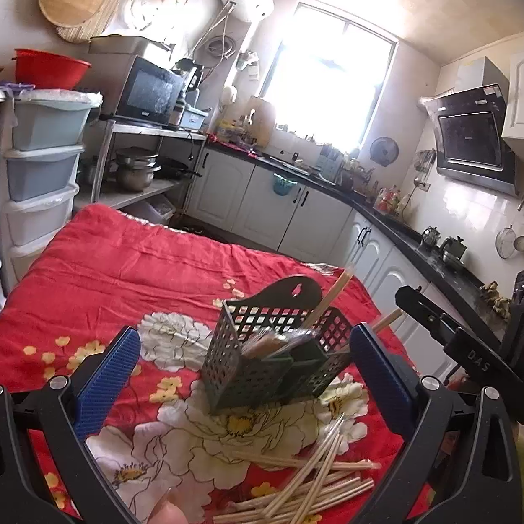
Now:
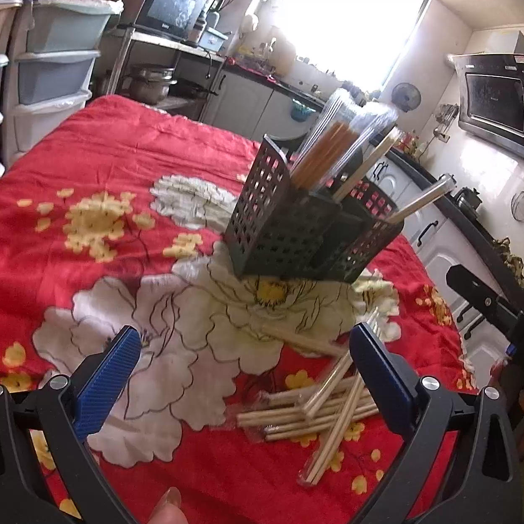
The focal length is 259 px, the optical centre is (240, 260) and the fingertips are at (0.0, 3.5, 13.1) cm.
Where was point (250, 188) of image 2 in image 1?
[217, 343]
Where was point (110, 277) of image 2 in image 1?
[111, 426]
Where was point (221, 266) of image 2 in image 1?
[197, 409]
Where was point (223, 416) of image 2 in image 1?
[203, 518]
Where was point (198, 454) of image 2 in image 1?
out of view
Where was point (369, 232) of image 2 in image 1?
[327, 364]
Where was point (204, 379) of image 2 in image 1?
[187, 494]
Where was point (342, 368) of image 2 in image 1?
[300, 477]
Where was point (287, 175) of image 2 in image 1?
[240, 353]
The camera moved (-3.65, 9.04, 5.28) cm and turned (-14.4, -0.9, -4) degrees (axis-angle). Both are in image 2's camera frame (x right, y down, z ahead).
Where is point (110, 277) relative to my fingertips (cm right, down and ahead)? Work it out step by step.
In image 1: (111, 426)
Lens distortion: too large to triangulate
Estimated depth ≈ 18.0 cm
Right of the camera ≈ -10.0 cm
Down from the camera ≈ 1.4 cm
Offset = (right, down, depth) - fingertips = (-10.0, 1.4, 18.0) - (0.0, 3.5, 13.1) = (-10.0, -2.1, 4.9) cm
Between the fingers? no
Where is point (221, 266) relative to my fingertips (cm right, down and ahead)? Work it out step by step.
In image 1: (197, 409)
Lens distortion: too large to triangulate
Estimated depth ≈ 23.2 cm
Right of the camera = (x - centre x) * depth / focal length = (221 - 240) * 23.2 / 259 = -1.7 cm
Down from the camera = (y - centre y) * depth / focal length = (266 - 260) * 23.2 / 259 = 0.5 cm
Offset = (right, down, depth) - fingertips = (-1.7, 0.5, 23.2) - (0.0, 3.5, 13.1) = (-1.7, -3.0, 10.1) cm
Between the fingers? no
